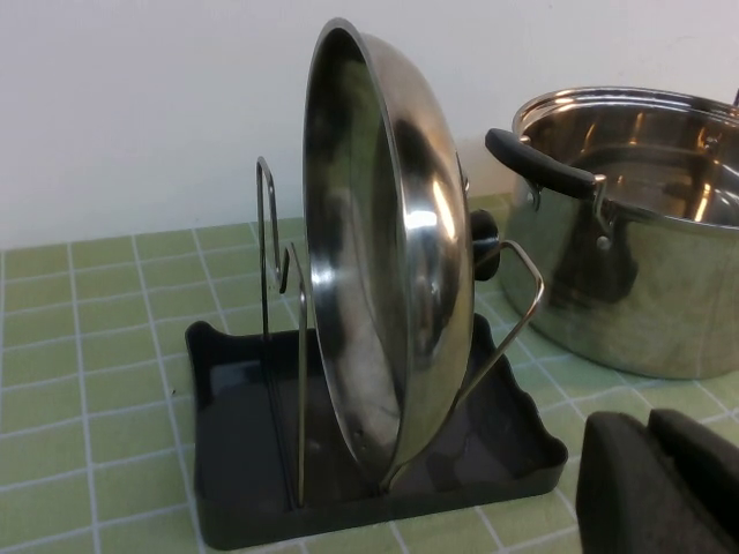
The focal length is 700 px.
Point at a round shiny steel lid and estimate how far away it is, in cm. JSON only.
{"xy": [383, 179], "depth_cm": 39.1}
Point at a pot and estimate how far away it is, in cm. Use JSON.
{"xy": [625, 216], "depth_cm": 42.4}
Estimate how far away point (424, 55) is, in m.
0.59
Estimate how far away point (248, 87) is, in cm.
56.0
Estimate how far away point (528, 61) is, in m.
0.63
